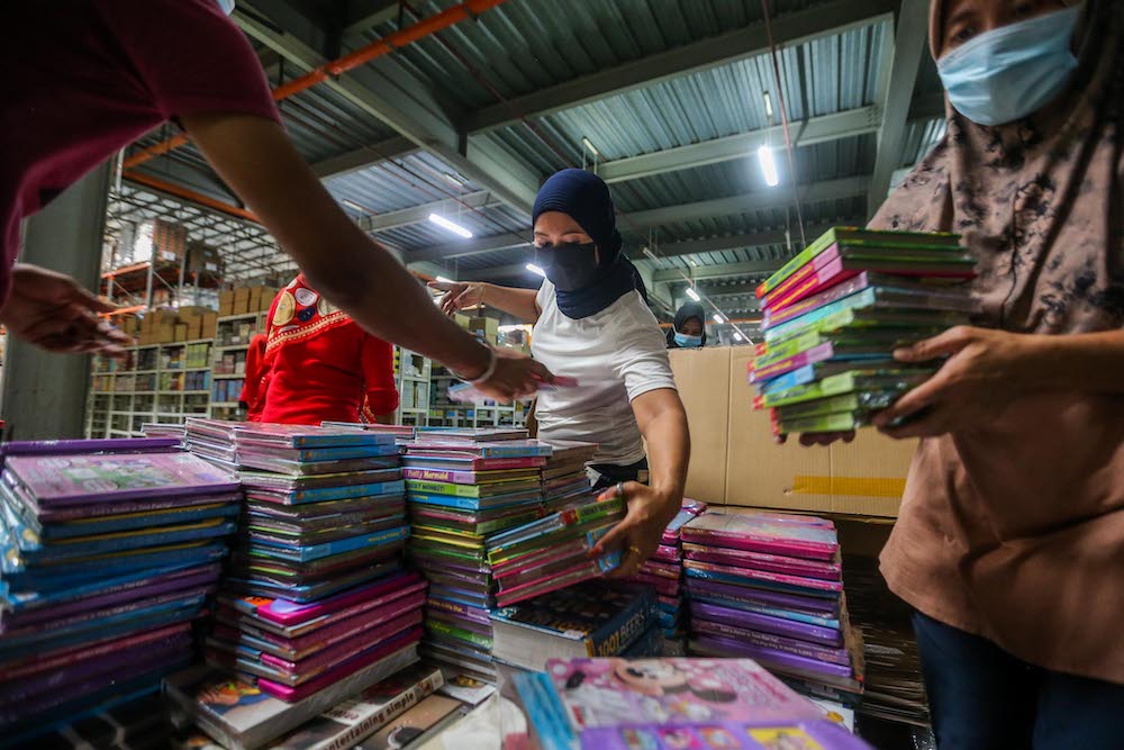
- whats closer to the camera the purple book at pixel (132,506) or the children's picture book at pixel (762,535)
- The purple book, by the look of it.
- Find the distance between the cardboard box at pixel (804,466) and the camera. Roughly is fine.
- It's 147 cm away.
